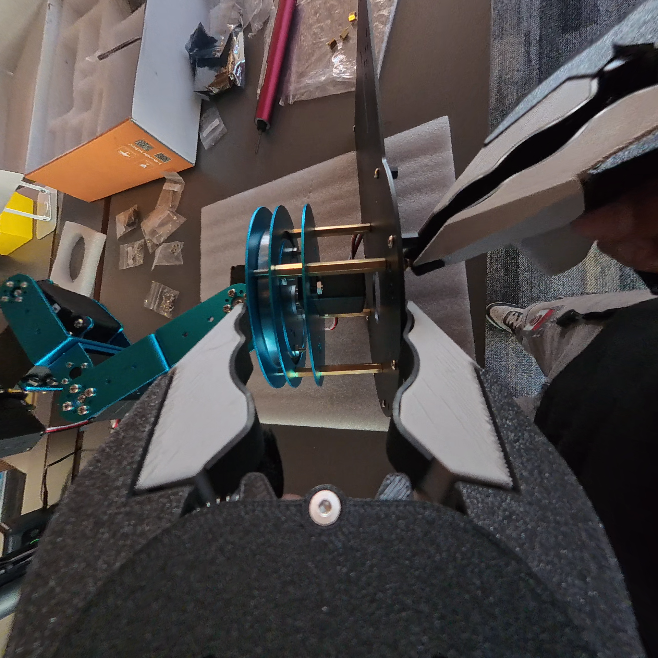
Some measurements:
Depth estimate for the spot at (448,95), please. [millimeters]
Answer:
About 254 mm from the camera.
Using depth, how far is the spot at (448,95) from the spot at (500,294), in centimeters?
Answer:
Around 109.2 cm, point to point.
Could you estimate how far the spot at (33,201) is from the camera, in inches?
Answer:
I'd say 48.3 in.
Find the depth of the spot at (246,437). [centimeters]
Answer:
6.8 cm.
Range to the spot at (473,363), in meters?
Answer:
The camera is 0.092 m from the spot at (473,363).
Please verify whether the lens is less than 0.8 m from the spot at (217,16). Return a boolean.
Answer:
true
